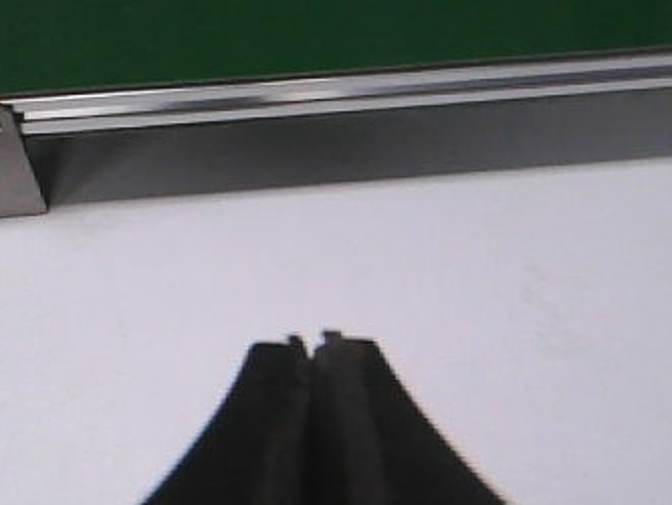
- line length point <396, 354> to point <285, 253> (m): 0.057
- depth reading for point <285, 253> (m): 0.377
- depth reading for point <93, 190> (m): 0.385
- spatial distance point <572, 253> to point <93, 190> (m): 0.187
